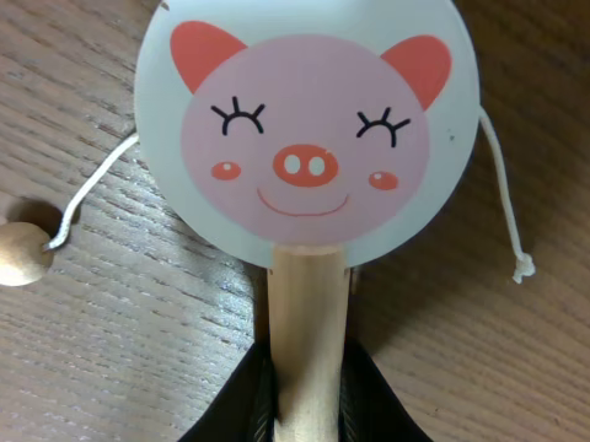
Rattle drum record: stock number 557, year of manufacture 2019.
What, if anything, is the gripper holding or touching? The dark gripper tips are at the sides of the toy's wooden handle and appear to be gripping it.
In this picture, how far from the camera is the bare knot at column 524, row 265 in mm? Around 81 mm
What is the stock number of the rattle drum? 557
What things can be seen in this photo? A toy rattle drum with cords and a bead, a wood-grain surface, and dark gripper tips.
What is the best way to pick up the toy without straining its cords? Grip it by the handle.
